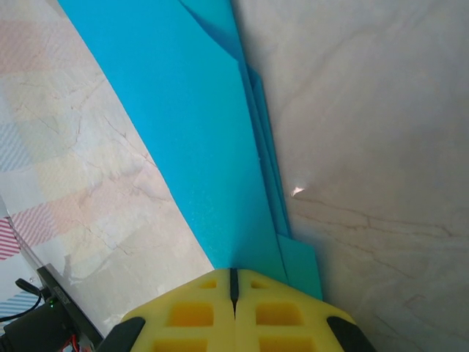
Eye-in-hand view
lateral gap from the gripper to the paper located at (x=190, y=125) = Left 0.5 in
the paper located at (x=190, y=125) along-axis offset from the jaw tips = 0.4 in
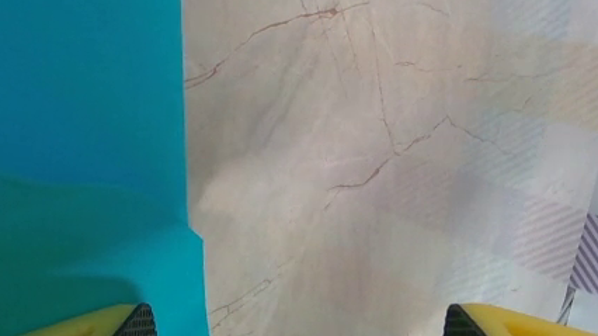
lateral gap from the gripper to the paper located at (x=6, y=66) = Left 1.4 in
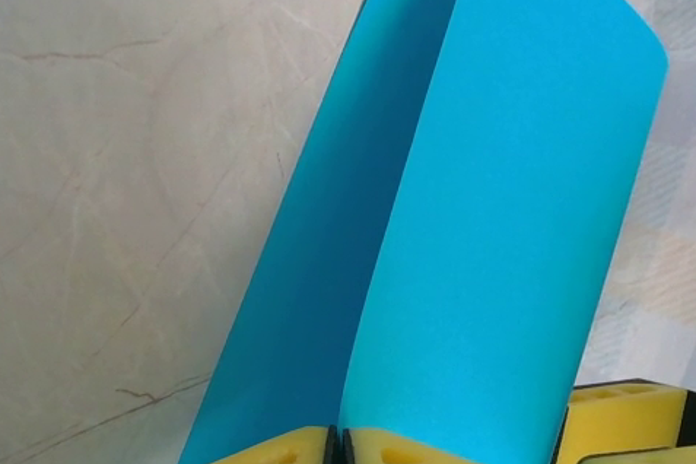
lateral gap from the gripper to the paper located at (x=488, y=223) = Right 1.2 in
